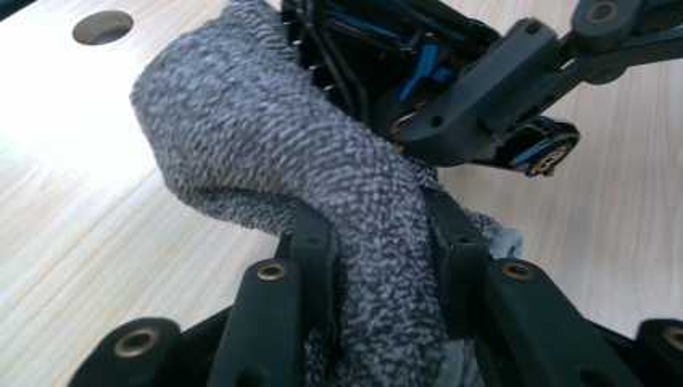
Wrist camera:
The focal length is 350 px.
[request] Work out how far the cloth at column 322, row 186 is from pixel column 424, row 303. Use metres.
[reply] ~0.034 m
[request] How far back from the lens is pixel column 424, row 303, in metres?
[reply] ~0.074 m
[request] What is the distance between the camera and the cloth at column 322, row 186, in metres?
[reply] ~0.083 m
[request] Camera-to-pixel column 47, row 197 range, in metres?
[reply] ~0.214 m
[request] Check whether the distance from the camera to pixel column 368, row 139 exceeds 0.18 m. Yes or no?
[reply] no
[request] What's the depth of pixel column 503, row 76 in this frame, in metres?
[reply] ~0.077 m
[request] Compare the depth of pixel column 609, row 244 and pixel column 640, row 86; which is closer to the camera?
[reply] pixel column 609, row 244
